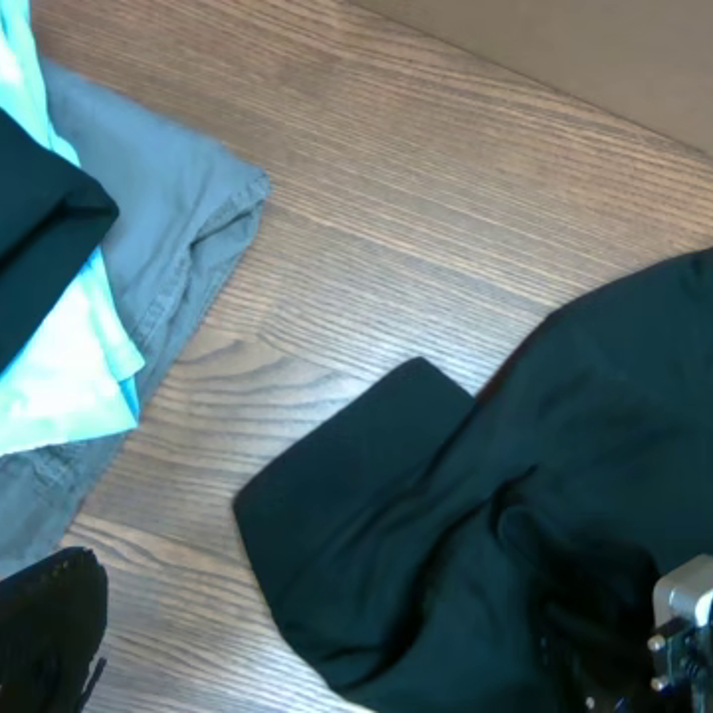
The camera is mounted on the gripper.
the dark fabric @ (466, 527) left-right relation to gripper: right
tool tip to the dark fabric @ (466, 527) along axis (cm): 22.9
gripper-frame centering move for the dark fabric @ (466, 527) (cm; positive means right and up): (3.1, -18.7)
